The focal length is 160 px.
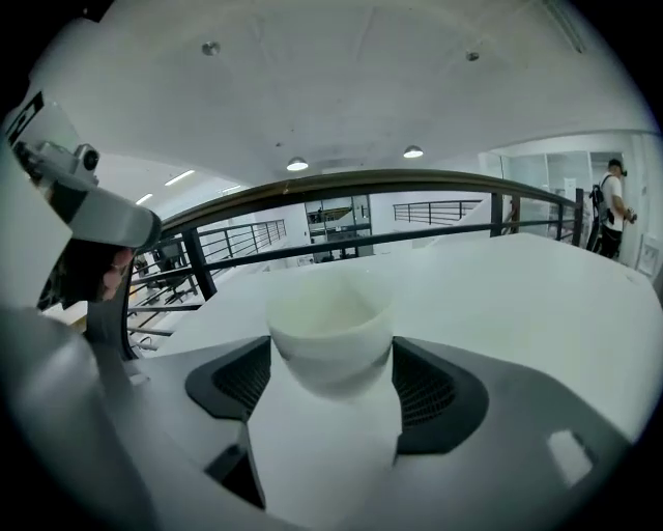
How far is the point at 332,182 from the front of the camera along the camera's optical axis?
18.57 inches

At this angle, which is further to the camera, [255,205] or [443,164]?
[443,164]

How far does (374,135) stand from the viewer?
3720mm

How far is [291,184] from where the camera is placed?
0.468 meters

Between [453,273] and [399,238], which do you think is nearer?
[453,273]

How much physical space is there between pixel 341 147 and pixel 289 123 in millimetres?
1842

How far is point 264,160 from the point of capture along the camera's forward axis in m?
4.015

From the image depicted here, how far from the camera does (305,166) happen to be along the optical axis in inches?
140.64

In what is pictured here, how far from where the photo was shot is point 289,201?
0.489m

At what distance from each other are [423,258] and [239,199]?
58.5 centimetres

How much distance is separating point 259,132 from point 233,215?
4.021 meters

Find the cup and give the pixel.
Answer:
(332, 320)

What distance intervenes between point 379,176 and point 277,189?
34.2 cm

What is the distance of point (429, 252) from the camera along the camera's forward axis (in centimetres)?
38.2

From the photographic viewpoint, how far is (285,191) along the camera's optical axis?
1.536 feet

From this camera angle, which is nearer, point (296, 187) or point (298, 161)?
point (296, 187)

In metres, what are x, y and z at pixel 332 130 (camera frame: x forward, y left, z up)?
(3.384, -0.015, 3.502)

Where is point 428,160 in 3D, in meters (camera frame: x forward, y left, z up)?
(3.921, -3.036, 3.235)
